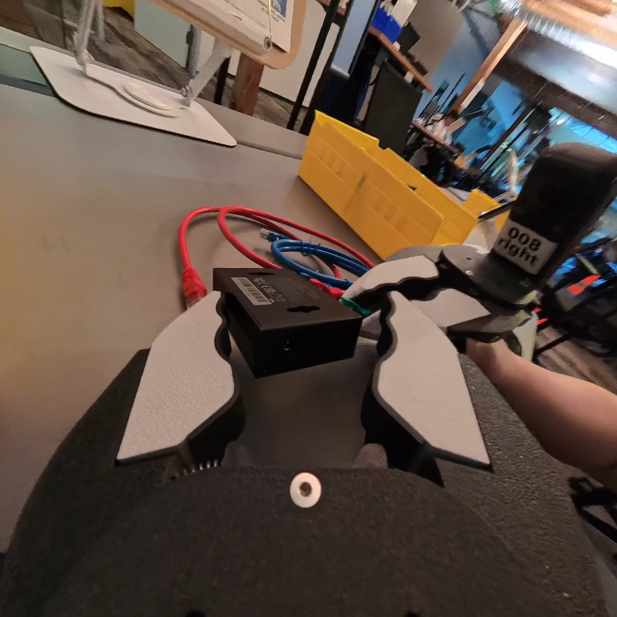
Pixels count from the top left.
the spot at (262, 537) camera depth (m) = 0.04
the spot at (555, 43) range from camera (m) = 4.28
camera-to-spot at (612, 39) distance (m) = 3.58
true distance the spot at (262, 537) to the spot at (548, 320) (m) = 2.35
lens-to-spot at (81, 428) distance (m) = 0.06
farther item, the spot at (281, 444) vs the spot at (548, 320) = spot at (548, 320)
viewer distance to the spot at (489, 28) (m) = 4.90
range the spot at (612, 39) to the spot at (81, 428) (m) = 6.68
